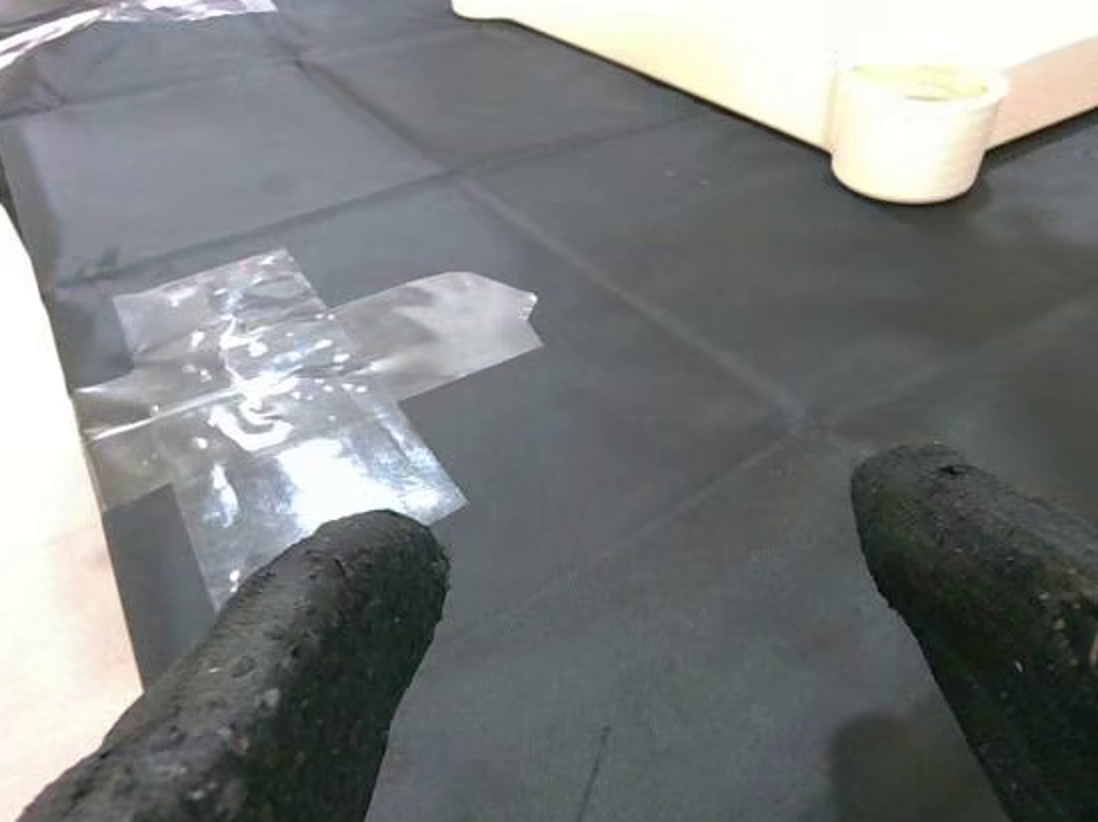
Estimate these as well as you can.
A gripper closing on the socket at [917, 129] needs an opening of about 5.7 centimetres.
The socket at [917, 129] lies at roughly 28.4 centimetres from the camera.
